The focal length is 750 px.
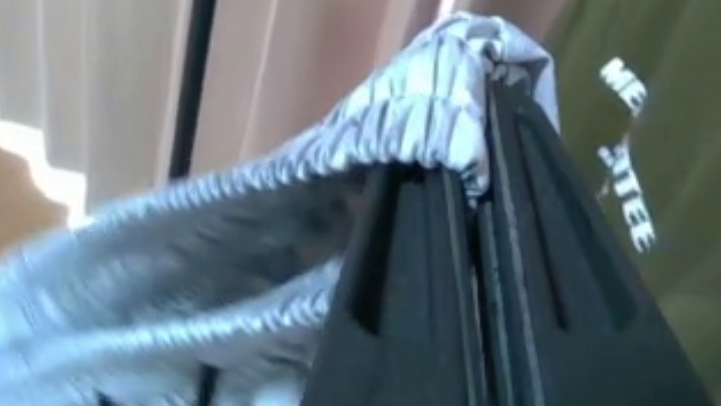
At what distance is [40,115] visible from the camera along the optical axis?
122.3 cm

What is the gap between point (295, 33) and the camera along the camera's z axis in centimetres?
80.9

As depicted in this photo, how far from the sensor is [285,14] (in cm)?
80.7

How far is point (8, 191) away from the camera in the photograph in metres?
1.375

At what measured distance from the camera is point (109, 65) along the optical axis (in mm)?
1048

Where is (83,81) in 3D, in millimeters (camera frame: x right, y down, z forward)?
(-399, -178, 1096)

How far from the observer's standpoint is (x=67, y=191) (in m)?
1.286

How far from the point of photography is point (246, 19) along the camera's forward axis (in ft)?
2.952

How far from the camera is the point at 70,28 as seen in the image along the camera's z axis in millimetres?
1052

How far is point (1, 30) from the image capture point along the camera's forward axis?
1157 mm
